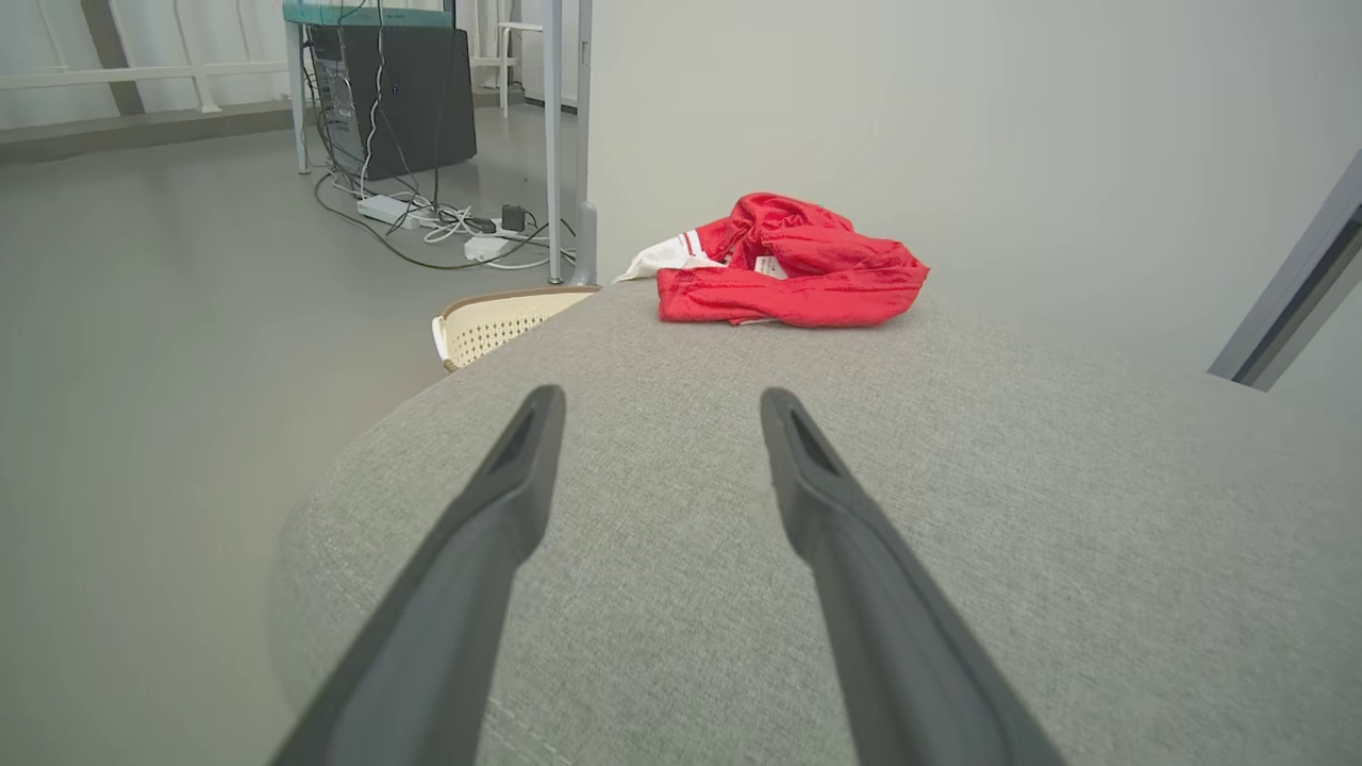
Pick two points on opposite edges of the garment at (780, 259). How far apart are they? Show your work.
Real size ~ 25.8 cm
Opposite edges: (639, 255), (923, 264)
Apparent size = sqrt((923 - 639)**2 + (264 - 255)**2) = 284 px
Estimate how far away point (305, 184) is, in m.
1.876
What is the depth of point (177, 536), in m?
0.715
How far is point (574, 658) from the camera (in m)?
0.188
